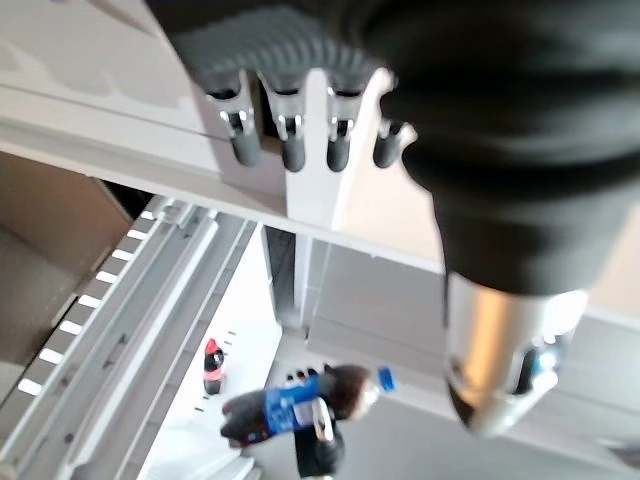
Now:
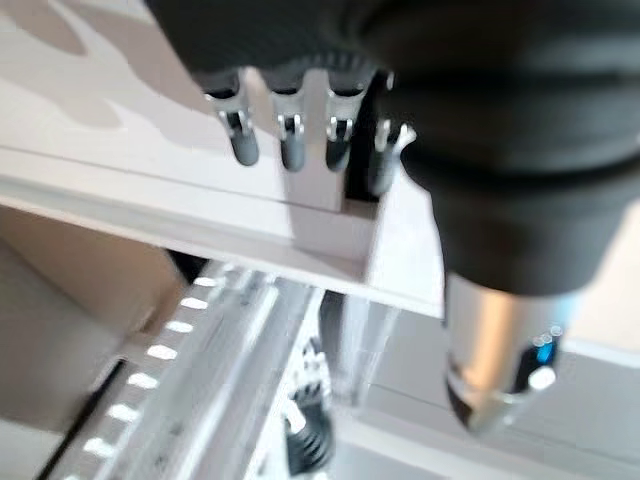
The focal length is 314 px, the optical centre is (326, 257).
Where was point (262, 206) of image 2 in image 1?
[185, 135]
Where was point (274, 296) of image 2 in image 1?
[215, 230]
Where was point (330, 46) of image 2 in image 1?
on the gripper
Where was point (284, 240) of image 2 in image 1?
[212, 171]
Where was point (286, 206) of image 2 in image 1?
[208, 136]
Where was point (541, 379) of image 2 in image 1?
on the gripper
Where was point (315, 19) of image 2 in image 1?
on the gripper
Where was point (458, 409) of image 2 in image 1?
on the gripper
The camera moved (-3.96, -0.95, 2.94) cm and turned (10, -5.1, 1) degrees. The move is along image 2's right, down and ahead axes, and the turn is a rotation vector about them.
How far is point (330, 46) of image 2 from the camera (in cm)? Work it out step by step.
Match in image 1: it moves with the camera, so can't triangulate
Depth ~ 6.7 cm
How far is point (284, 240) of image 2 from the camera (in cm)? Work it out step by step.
Match in image 1: (212, 171)
Lens distortion: small
Without the rotation = (212, 171) rotated by (-10, 5.1, -1) degrees = (245, 231)
Disparity in x = 245 - 284 = -39 px
Pixels from centre = 245 - 326 = -81 px
Depth = (focal length * move right - pixels from centre * move ahead) / disparity = (314 * (-3.96) - (-81) * 2.94) / (-39) = (-1243.44 - (-238.14)) / (-39) = -1005.3 / (-39) = 25.8 cm
